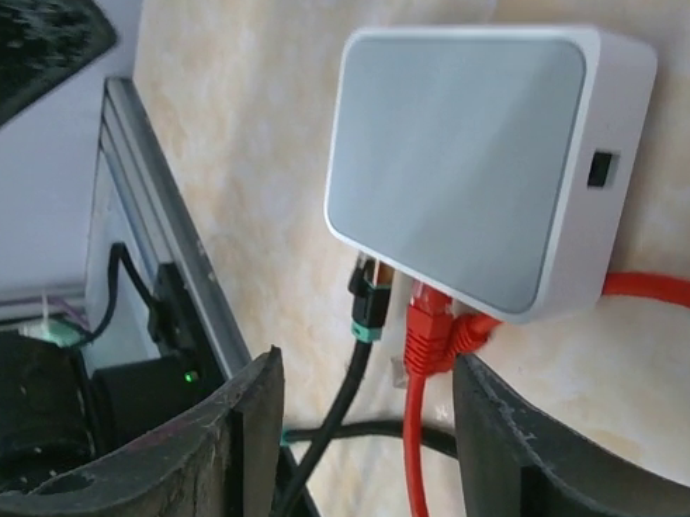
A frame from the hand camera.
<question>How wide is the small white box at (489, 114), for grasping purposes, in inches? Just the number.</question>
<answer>2.8</answer>
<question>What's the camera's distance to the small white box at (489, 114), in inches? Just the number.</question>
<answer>6.0</answer>
